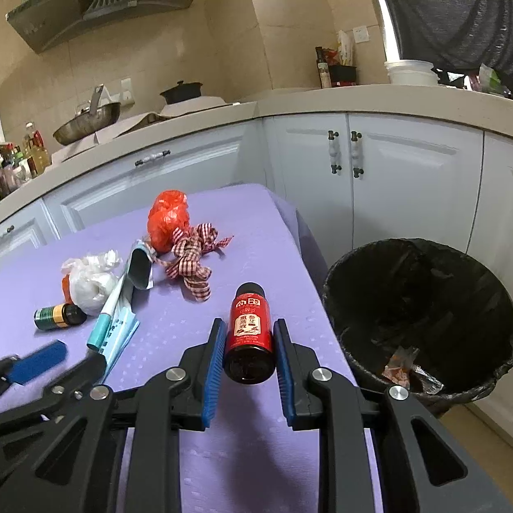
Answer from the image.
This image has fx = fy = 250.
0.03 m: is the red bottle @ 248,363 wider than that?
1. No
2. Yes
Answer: 1
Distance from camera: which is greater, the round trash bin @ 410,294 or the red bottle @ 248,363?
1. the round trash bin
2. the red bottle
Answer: 1
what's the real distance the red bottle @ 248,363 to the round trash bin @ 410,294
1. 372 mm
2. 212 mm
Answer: 1
